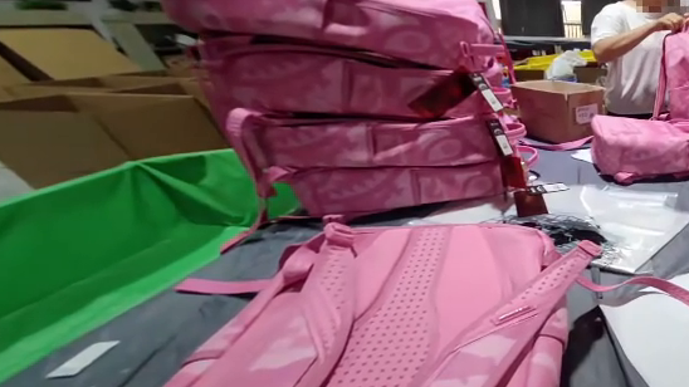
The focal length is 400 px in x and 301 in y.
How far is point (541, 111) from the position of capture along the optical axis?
1287mm

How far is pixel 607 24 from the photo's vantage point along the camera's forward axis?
127.8cm

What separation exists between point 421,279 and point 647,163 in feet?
2.282

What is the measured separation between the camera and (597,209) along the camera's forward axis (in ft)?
2.568

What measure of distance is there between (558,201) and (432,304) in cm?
53.2

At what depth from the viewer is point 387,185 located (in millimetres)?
1013

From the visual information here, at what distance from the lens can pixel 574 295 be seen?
54.9 cm

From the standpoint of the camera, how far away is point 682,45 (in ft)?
3.333

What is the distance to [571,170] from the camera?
3.407ft

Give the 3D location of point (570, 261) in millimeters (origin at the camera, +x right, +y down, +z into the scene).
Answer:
(213, 105, 436)

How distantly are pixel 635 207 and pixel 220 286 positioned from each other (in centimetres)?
73.3

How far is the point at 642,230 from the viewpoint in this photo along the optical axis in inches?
25.47

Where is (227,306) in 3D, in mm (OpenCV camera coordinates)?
(-156, 230, 840)

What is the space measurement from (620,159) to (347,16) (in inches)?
24.39

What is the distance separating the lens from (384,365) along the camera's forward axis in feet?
1.398

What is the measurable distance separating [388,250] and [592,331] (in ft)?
0.987

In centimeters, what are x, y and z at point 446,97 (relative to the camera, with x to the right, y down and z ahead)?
(15.8, -26.3, 89.6)
